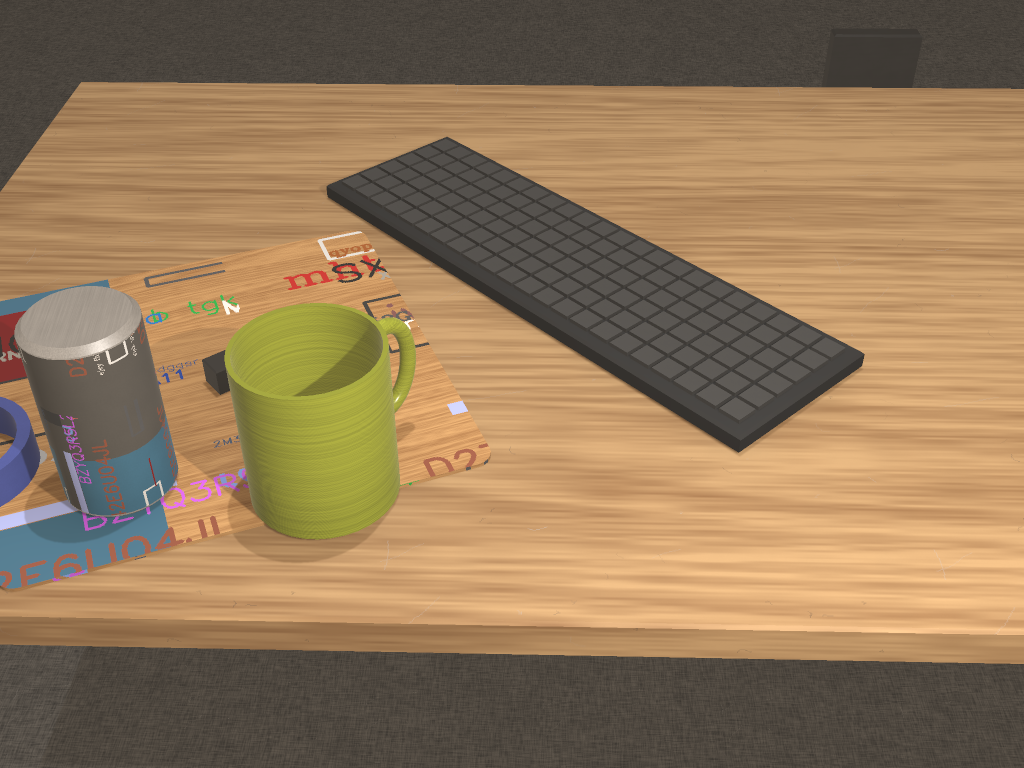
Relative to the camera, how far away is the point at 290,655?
5.931ft

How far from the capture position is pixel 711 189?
1.004 m

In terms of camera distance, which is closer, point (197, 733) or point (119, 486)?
point (119, 486)

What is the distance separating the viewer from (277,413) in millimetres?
627

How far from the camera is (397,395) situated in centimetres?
73.5

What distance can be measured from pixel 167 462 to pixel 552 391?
0.249 meters

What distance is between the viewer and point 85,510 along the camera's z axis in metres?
0.692

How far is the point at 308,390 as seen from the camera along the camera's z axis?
2.372 ft

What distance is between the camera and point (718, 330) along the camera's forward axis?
2.676 ft

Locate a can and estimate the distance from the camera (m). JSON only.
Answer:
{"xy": [98, 399], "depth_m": 0.641}

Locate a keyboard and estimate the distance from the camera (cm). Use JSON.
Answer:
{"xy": [603, 290], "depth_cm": 85.5}

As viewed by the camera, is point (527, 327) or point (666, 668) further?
point (666, 668)

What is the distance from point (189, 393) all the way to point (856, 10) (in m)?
3.526

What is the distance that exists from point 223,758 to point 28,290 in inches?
38.46

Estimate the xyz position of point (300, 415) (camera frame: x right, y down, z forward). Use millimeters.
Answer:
(-110, 16, 626)

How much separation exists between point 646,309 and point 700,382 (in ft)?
0.285

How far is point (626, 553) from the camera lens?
67.6 cm

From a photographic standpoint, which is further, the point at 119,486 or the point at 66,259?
the point at 66,259

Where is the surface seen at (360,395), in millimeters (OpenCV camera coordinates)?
(-80, 6, 635)
